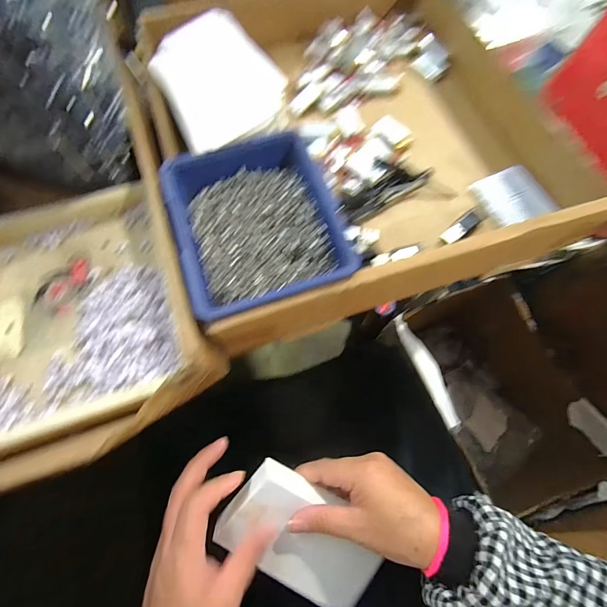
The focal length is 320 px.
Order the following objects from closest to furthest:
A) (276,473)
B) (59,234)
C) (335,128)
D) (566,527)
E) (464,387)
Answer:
1. (276,473)
2. (59,234)
3. (335,128)
4. (566,527)
5. (464,387)

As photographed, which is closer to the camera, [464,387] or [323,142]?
[323,142]

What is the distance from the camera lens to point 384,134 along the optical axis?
1.119 ft

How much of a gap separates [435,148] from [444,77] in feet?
0.358

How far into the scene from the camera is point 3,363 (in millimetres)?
255

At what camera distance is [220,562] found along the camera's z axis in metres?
0.227

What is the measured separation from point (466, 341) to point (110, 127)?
95.3cm

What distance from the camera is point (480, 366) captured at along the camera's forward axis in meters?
0.910

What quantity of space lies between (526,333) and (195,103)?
2.474 ft

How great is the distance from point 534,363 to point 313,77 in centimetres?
70.5

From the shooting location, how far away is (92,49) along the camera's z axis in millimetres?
252

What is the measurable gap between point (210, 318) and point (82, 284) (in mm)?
148

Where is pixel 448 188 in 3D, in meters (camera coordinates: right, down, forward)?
(0.146, -0.116, 0.323)

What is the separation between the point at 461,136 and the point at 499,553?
0.377 m

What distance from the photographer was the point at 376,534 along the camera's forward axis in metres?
0.237

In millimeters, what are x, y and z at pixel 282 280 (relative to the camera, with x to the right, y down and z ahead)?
(-17, -18, 249)

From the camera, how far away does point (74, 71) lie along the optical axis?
0.805 feet

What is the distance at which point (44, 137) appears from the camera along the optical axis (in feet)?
0.817

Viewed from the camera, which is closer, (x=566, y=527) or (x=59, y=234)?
(x=59, y=234)

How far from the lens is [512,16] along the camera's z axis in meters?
0.336

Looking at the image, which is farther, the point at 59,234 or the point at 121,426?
the point at 59,234

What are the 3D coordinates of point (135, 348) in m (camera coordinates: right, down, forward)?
(-0.134, 0.036, 0.255)

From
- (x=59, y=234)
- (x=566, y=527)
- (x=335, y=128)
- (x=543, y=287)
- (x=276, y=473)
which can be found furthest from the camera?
(x=543, y=287)
